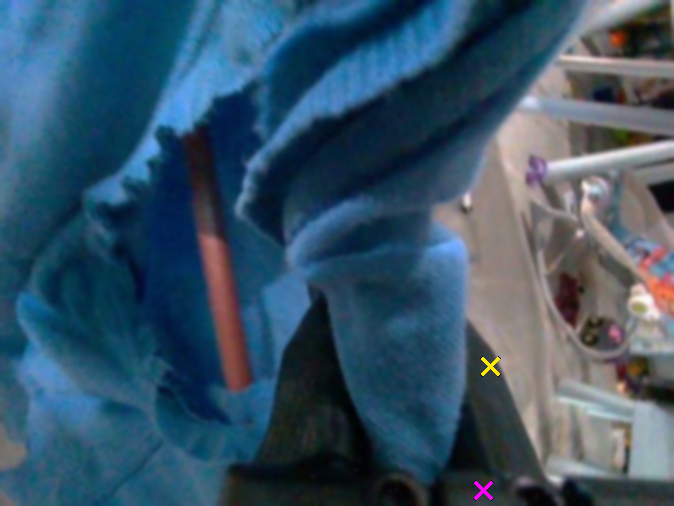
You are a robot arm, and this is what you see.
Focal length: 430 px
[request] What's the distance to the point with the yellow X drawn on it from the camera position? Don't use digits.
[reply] Six centimetres.
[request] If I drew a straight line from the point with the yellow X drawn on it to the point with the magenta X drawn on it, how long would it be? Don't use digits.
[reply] Two centimetres.
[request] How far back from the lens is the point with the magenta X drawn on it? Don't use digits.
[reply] Five centimetres.
